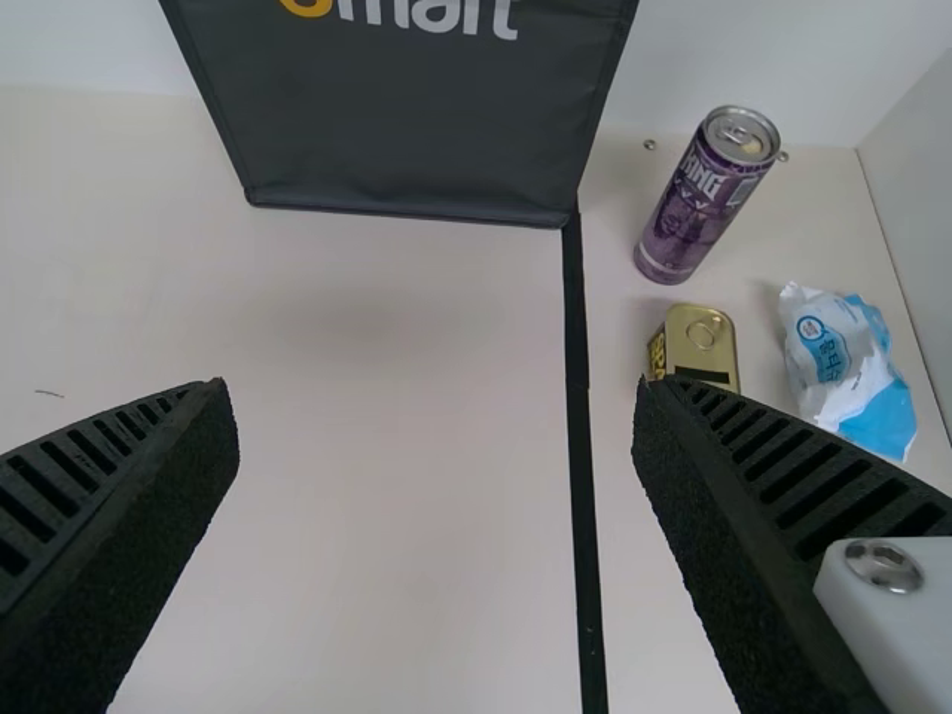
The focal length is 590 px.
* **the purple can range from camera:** 421 mm
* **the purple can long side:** 155 mm
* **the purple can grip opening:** 57 mm
